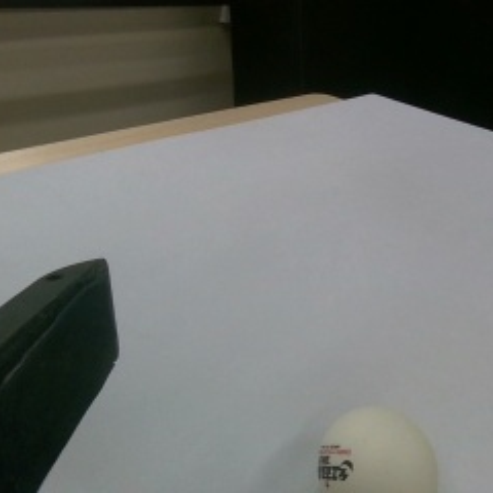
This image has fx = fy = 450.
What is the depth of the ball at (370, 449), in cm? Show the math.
Actual span ≈ 3.7 cm
Endpoints: (319, 449), (432, 449)
Span in pixels = 432 − 319 = 113 px
Distance = focal length × actual span ÷ span in pixels = 450 × 3.7 ÷ 113 = 14.7 cm
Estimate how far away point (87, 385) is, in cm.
7.2
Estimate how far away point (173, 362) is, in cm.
21.1
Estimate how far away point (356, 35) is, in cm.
119.1
